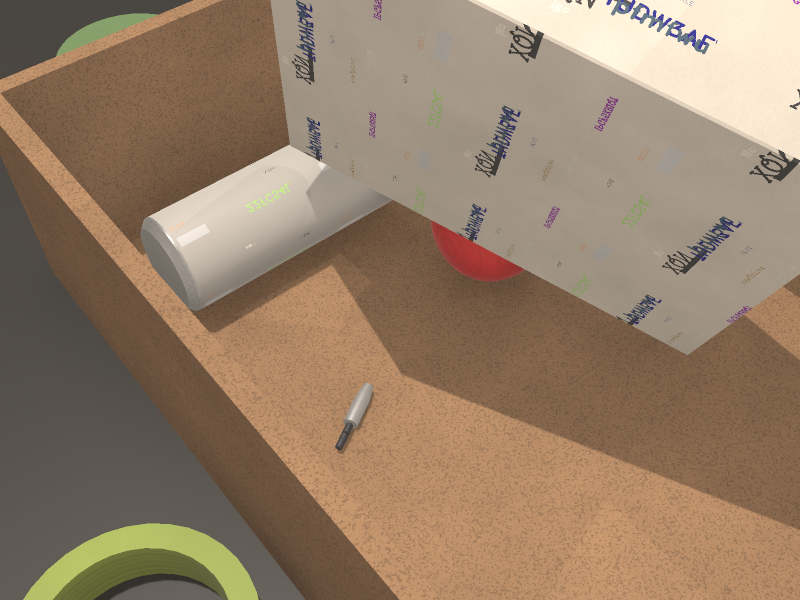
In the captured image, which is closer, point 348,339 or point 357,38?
point 357,38

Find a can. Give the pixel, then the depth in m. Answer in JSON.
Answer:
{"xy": [251, 224], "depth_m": 0.453}

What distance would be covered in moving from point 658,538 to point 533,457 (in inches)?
2.50

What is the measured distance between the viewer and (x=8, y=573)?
0.387 meters

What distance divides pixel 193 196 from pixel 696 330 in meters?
0.249

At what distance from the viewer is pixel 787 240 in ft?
0.993

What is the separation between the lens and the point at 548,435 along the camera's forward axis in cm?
42.3

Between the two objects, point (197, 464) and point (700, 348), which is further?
point (700, 348)

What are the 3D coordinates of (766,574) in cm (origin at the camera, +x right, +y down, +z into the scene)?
(15.1, 11.3, 37.8)

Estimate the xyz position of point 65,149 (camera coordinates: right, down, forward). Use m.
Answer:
(-0.163, -0.073, 0.447)

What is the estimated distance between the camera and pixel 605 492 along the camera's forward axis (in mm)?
403

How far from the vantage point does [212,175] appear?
1.704ft

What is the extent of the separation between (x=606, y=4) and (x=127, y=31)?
25.2 cm

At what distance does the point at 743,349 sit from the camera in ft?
1.488

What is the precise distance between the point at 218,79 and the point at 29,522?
23.8 centimetres

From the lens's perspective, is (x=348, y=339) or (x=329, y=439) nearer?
(x=329, y=439)

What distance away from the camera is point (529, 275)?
1.601 feet

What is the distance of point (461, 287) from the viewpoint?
19.03 inches
